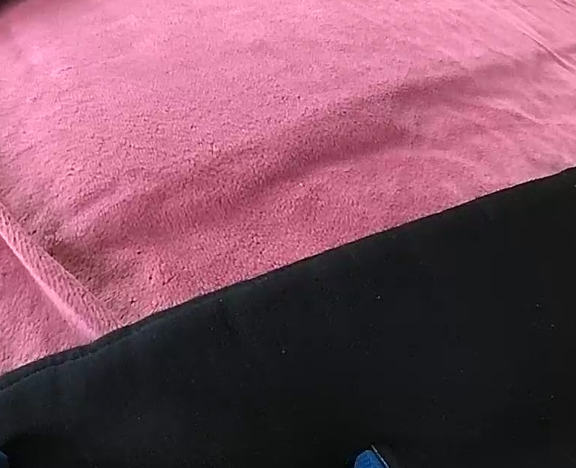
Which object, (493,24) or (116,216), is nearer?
(116,216)

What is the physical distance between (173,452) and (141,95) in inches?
5.51

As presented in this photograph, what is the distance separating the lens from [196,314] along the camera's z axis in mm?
116

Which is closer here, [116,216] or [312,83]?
[116,216]

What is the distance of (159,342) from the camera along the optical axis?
110 mm

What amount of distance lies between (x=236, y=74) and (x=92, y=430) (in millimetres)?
153

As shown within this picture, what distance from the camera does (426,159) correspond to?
0.564ft

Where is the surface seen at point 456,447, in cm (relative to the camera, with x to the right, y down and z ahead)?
(5.0, 5.5, 11.1)

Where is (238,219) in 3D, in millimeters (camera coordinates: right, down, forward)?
(-16, -5, 145)

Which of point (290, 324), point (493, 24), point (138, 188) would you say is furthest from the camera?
point (493, 24)

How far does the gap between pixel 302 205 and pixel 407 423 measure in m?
0.075

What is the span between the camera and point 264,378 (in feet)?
0.363

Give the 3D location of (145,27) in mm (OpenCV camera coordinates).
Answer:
(-65, -108, 209)

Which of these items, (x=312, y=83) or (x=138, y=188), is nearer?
(x=138, y=188)

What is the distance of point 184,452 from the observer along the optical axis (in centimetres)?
9.9

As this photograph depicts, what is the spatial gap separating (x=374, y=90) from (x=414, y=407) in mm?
135

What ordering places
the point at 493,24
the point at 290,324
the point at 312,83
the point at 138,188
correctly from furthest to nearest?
the point at 493,24, the point at 312,83, the point at 138,188, the point at 290,324

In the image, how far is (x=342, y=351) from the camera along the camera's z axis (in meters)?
0.117

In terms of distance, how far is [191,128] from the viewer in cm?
16.8

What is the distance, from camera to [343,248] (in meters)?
0.134

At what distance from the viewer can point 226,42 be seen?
0.674 ft

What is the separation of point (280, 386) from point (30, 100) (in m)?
0.160
